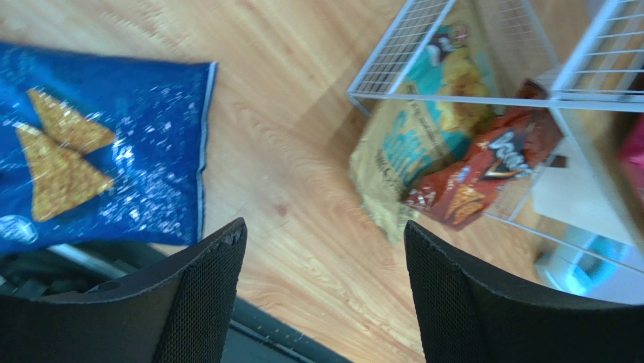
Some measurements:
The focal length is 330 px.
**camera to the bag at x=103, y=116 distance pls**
Approximately 25.6 centimeters.

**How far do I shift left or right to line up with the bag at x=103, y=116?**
Left 17.7 centimeters.

